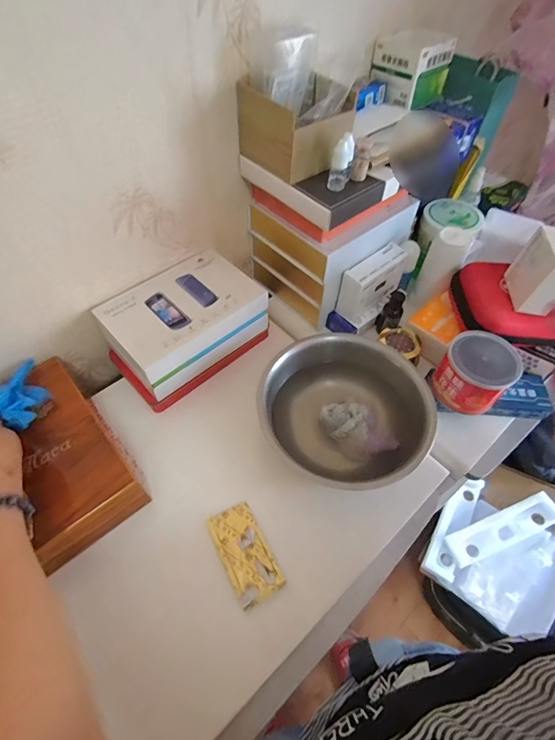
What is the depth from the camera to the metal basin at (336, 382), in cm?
48.8
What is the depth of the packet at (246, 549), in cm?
42.2
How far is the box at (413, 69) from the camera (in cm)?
55.7
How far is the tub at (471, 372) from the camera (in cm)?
48.9
